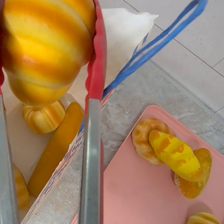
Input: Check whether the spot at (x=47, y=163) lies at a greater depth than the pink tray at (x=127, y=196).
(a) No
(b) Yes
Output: a
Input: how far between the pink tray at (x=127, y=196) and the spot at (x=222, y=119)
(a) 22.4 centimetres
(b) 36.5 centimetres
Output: b
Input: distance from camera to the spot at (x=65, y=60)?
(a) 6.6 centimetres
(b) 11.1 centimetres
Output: b
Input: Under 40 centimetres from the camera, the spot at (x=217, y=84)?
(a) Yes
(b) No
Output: b
